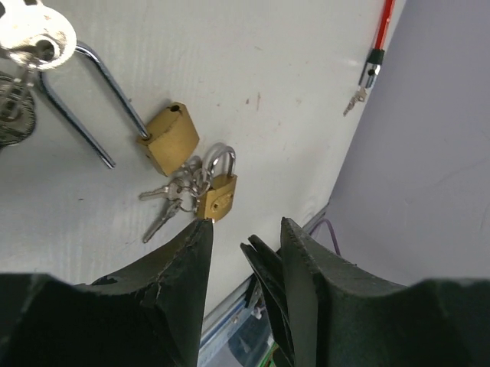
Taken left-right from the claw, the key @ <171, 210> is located 4.8cm left.
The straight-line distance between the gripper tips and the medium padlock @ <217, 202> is 7.1cm.
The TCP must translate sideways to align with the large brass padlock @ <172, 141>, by 3.7cm left.
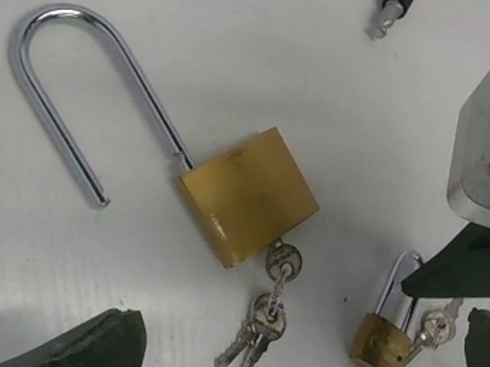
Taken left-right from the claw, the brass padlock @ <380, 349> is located 3.9cm right.
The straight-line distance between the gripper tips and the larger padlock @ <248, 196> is 10.7cm.
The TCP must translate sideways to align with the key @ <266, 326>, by 1.6cm left.
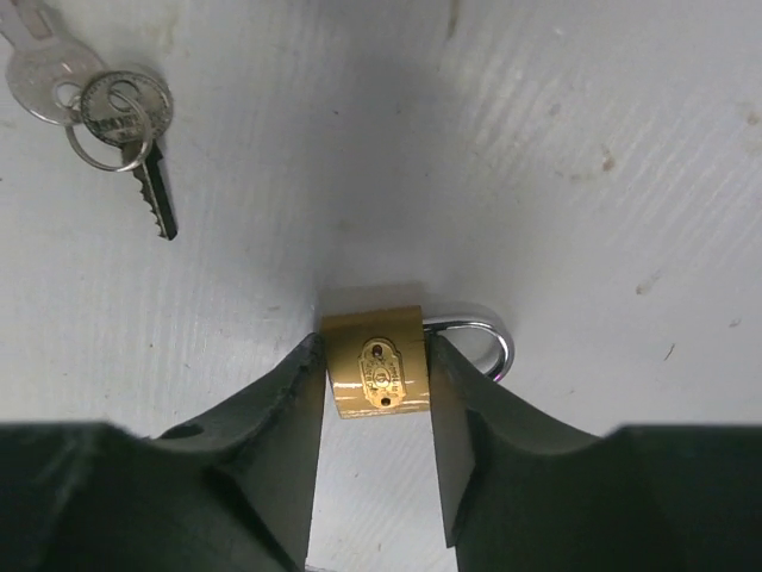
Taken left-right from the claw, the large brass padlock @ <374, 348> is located 0.1cm left.
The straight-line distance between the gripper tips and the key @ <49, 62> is 11.3cm.
